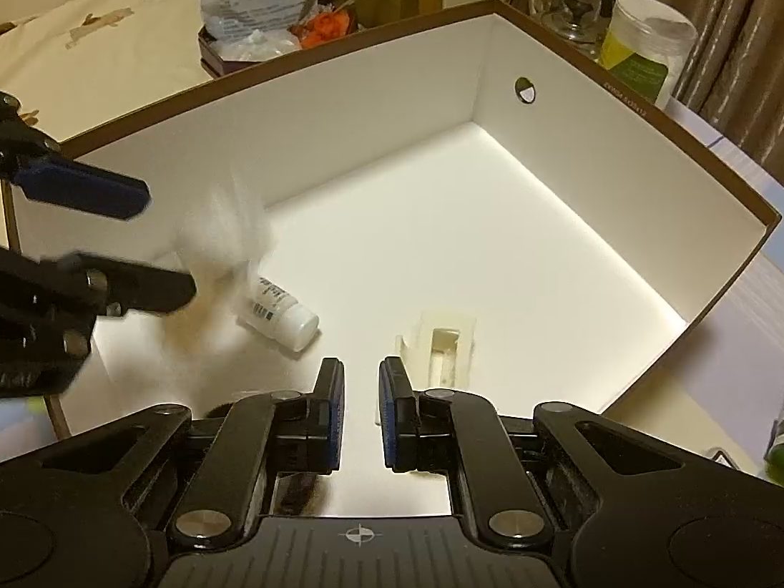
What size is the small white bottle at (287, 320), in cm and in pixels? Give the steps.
Actual size ~ 4.4 cm
Opposite edges: (248, 296), (313, 337)
Size in pixels = sqrt((313 - 248)**2 + (337 - 296)**2) = 77 px
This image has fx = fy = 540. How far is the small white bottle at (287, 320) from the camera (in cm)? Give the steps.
Distance = focal length * actual size / size in pixels = 540 * 4.4 / 77 = 30.9 cm
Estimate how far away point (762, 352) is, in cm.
30.2
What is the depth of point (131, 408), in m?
0.275
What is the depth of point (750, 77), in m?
1.061
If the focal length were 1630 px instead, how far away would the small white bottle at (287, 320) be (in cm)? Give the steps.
Distance = focal length * actual size / size in pixels = 1630 * 4.4 / 77 = 93.1 cm
